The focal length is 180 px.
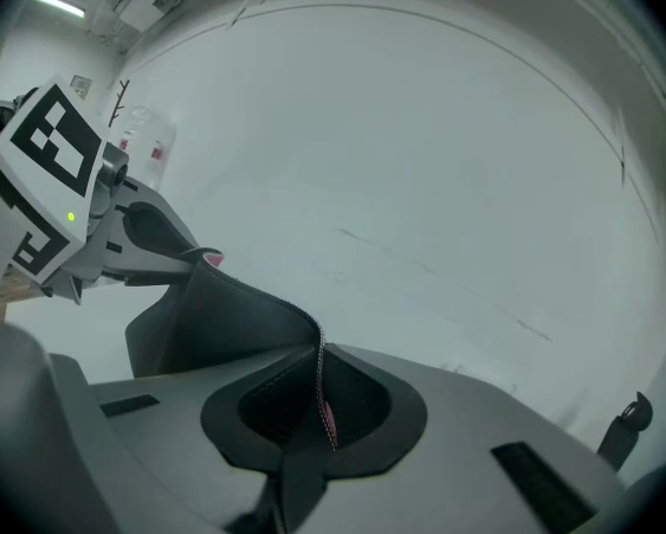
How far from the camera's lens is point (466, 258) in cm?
46.1

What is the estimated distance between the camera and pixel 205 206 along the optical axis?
638 mm

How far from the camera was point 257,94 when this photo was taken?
19.93 inches

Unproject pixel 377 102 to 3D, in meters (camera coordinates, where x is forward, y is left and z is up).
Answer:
(0.433, -0.149, 0.524)

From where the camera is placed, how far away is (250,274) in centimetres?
62.7

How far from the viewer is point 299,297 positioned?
1.950 ft

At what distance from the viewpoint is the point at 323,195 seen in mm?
527

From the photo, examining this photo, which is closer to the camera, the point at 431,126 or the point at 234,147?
the point at 431,126

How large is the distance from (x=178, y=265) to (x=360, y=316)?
0.506 meters

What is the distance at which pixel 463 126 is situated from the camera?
0.390 metres

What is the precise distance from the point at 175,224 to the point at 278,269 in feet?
1.501

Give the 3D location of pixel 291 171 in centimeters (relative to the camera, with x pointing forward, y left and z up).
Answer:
(53.5, 13.7, 31.8)

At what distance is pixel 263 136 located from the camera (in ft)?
1.755

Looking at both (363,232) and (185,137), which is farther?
(185,137)

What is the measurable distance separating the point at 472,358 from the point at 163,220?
81.1 cm

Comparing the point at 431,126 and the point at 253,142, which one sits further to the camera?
the point at 253,142

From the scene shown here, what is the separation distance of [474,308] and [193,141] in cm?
134.9

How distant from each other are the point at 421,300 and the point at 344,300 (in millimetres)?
236

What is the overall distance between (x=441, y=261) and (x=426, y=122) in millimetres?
430

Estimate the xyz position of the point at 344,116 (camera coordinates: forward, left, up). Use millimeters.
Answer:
(466, -42, 484)

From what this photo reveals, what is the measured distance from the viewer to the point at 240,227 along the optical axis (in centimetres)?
61.0
